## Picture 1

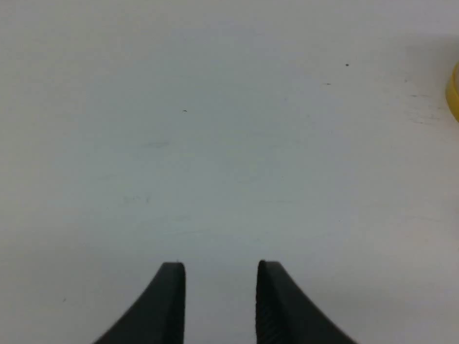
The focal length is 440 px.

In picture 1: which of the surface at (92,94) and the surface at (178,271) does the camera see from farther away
the surface at (92,94)

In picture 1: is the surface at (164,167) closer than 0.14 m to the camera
nope

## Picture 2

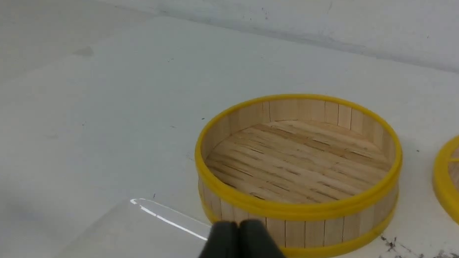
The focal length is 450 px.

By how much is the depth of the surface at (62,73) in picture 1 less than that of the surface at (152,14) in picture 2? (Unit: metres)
0.768 m

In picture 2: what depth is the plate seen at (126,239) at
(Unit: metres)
0.476 m

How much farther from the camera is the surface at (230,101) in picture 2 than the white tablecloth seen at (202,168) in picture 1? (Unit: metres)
0.413 m

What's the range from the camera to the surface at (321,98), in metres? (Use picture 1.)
0.389 m

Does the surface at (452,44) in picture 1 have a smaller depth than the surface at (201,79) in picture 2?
yep

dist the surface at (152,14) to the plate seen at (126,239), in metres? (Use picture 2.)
0.779 m

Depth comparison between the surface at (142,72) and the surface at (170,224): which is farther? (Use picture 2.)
the surface at (142,72)

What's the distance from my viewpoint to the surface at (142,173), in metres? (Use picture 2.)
0.574 m

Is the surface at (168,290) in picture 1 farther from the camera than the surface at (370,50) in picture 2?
nope

